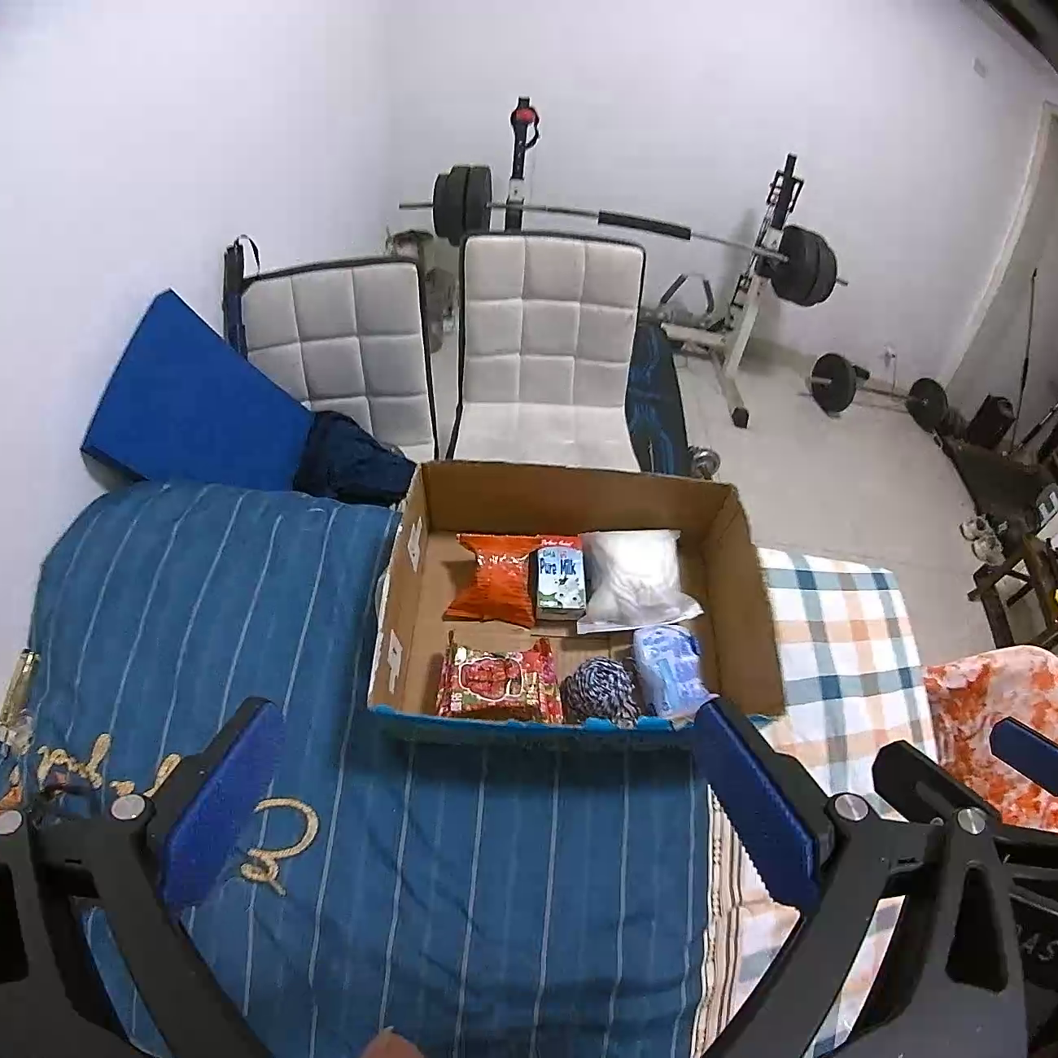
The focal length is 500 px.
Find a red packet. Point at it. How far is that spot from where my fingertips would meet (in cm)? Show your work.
Where the fingertips would meet: at (485, 682), depth ≈ 13.1 cm
Red packet: at (499, 679), depth ≈ 42.6 cm
Forward = object depth - fingertip depth = 42.6 - 13.1 = 29.5 cm
Right of the fingertips ≈ 1.2 cm
Down from the fingertips ≈ 7.6 cm
Straight-line distance = sqrt(forward^2 + right^2 + down^2) = sqrt(29.5^2 + 1.2^2 + 7.6^2) = 30.5 cm
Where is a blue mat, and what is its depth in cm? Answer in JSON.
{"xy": [188, 400], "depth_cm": 65.5}
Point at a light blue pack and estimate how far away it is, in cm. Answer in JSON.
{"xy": [669, 666], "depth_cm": 42.2}
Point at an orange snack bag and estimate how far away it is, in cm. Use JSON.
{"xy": [495, 578], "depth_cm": 47.4}
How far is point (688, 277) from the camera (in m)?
1.729
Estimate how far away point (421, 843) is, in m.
0.376
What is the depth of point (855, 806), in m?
0.063
